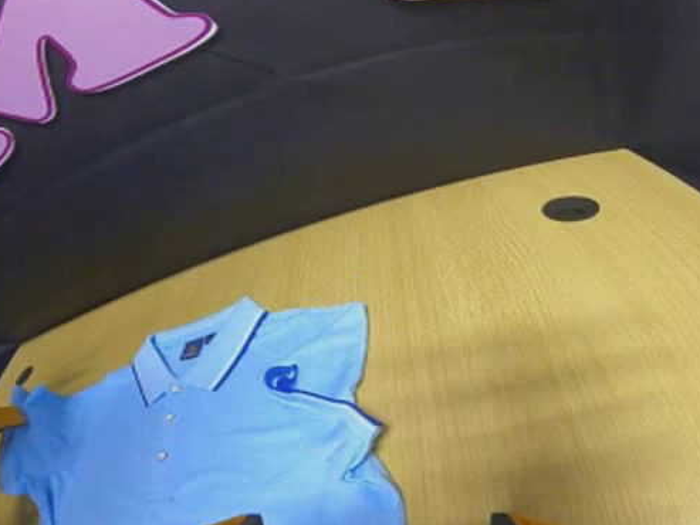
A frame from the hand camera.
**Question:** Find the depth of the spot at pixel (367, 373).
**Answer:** It's 0.347 m away.

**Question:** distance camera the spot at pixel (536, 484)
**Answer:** 0.218 m from the camera.

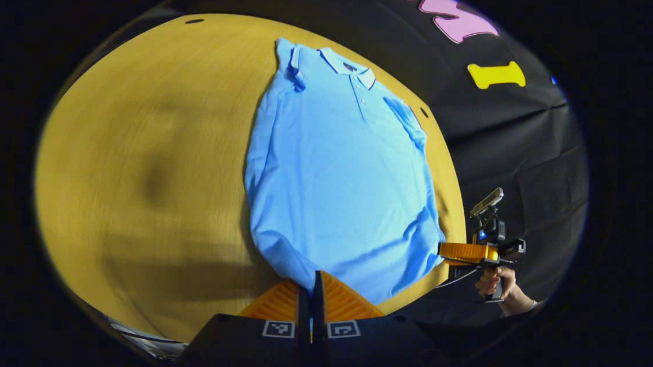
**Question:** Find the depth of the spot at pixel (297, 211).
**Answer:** It's 0.156 m away.

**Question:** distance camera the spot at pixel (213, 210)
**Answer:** 0.116 m from the camera.

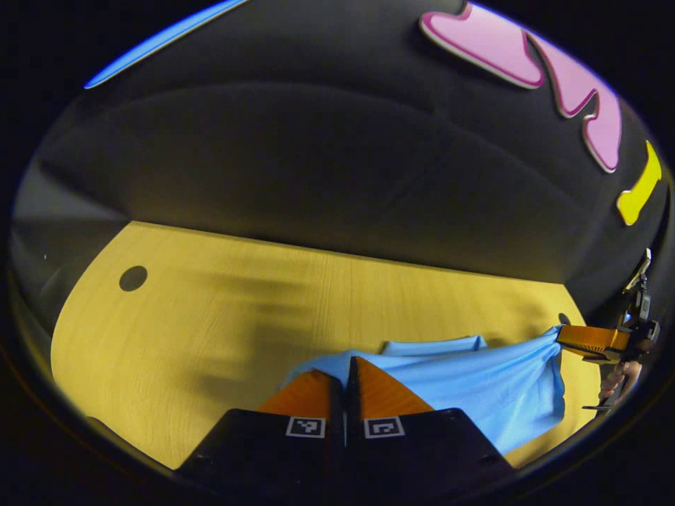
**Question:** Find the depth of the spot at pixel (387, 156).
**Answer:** It's 0.170 m away.

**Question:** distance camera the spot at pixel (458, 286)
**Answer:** 0.342 m from the camera.

